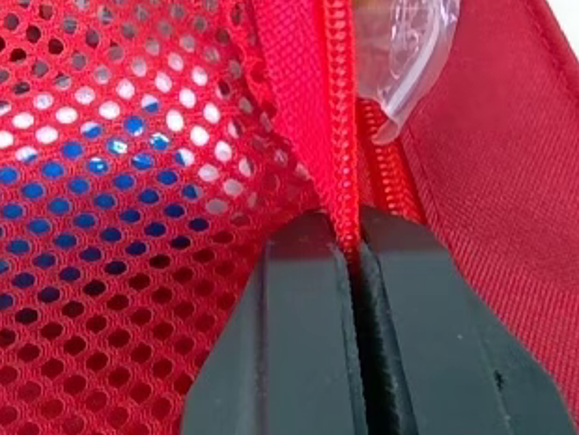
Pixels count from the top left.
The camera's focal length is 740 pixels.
| the point at (x=253, y=10) observed depth | 0.111 metres |
| the point at (x=70, y=232) z-depth | 0.102 metres |
| the point at (x=15, y=322) depth from viewpoint | 0.098 metres |
| the point at (x=253, y=10) to the point at (x=195, y=342) straight line | 0.051 metres |
| camera-to-point at (x=389, y=344) distance | 0.067 metres |
| depth of the point at (x=387, y=120) | 0.116 metres |
